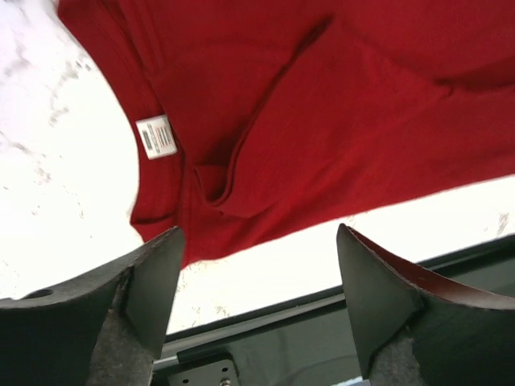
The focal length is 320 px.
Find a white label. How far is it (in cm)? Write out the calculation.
Position in the image: (158, 137)
Opposite edges: (151, 118), (162, 156)
Size in pixels = √((162 - 151)² + (156 - 118)²) = 40 px
Real size ≈ 2.7 cm
Depth = focal length × real size / size in pixels = 320 × 2.7 / 40 = 21.6 cm
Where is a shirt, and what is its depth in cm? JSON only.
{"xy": [322, 104], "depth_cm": 23.4}
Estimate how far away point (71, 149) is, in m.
0.21
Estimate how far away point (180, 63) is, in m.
0.20
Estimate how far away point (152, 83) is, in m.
0.20
